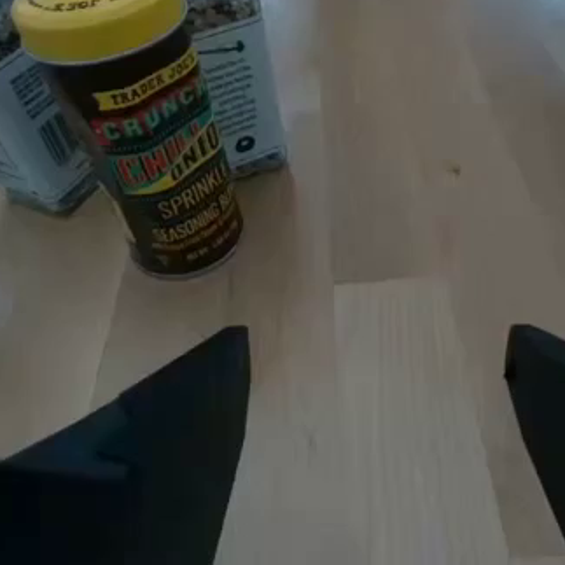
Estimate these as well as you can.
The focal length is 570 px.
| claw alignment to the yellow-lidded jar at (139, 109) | left by 6.7 cm and up by 3.6 cm |
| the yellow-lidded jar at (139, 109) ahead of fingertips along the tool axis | 8.1 cm |
